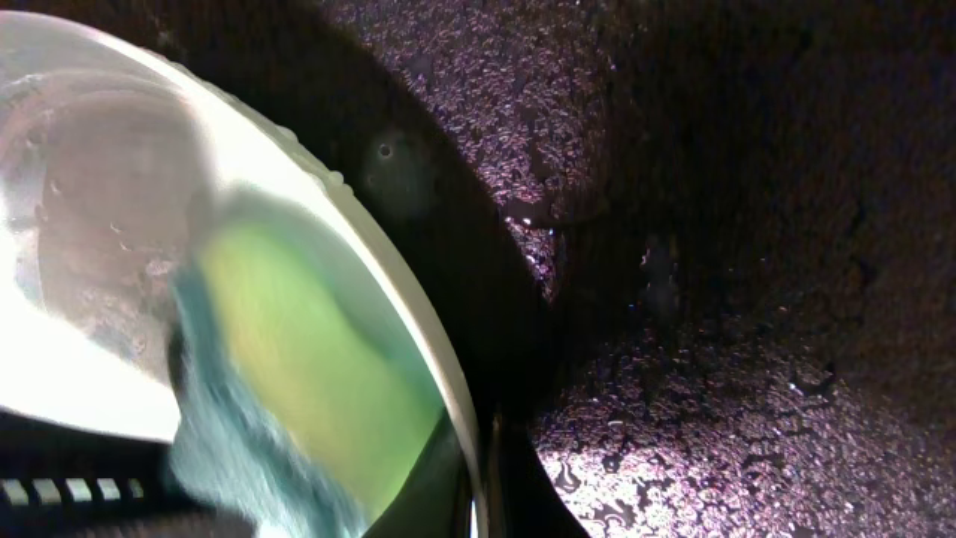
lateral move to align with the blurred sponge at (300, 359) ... Left by 0.040m
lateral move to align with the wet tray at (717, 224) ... Right by 0.038m
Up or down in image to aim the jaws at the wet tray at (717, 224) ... Up
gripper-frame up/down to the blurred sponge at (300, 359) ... Up by 0.004m
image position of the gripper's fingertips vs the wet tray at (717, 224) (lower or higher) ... Lower
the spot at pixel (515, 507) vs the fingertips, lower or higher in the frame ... Lower
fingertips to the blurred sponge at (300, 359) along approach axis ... 0.022m
